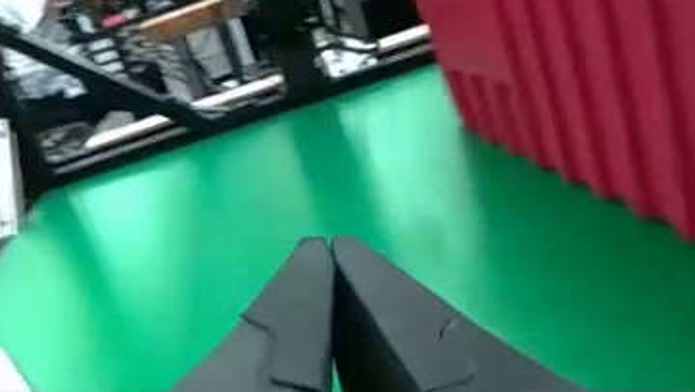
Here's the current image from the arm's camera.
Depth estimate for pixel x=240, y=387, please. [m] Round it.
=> 0.06 m
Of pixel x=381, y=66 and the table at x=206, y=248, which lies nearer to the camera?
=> The table at x=206, y=248
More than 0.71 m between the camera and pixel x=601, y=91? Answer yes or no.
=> No
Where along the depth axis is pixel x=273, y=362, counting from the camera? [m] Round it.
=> 0.06 m
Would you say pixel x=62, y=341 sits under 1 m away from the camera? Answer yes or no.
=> Yes
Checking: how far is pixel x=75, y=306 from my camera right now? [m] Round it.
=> 0.49 m
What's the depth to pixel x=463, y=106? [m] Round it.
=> 0.55 m
